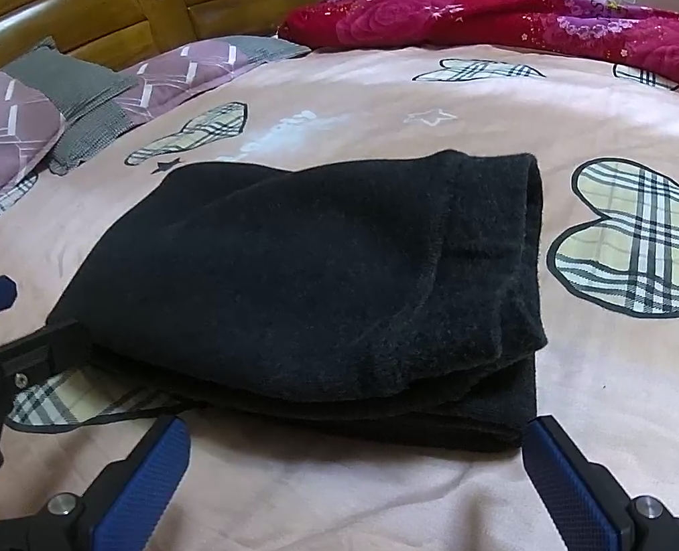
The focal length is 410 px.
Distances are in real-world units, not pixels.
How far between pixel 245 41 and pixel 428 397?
94.7cm

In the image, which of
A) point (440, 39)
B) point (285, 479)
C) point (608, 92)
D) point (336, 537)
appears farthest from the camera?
point (440, 39)

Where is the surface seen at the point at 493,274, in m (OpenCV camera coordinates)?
(0.052, -0.001, 0.132)

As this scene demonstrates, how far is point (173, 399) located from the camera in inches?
7.17

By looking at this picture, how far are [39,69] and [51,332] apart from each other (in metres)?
0.849

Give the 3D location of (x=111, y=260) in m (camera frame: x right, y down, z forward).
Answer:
(-0.114, -0.009, 0.184)

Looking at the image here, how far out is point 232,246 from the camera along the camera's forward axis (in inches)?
6.66

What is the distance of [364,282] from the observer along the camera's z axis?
151mm

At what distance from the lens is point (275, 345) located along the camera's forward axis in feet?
0.454

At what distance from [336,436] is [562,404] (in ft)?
0.319

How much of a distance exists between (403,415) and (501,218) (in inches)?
3.17

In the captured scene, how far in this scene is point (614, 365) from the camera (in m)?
0.159

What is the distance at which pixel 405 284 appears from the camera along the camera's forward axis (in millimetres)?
146

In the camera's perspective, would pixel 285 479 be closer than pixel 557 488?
No

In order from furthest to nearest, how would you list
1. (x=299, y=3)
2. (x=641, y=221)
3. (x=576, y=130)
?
(x=299, y=3) → (x=576, y=130) → (x=641, y=221)

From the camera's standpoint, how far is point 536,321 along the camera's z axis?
11.8 centimetres

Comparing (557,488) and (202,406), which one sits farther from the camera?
(202,406)

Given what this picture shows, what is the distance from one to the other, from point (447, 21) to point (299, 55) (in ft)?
1.150

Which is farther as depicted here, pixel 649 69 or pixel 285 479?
pixel 649 69

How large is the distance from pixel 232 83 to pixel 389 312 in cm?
76.5

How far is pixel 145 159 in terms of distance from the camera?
1.627 feet

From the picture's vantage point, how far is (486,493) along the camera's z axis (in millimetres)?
126

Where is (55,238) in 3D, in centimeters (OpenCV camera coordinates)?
(-29.9, -4.3, 36.0)
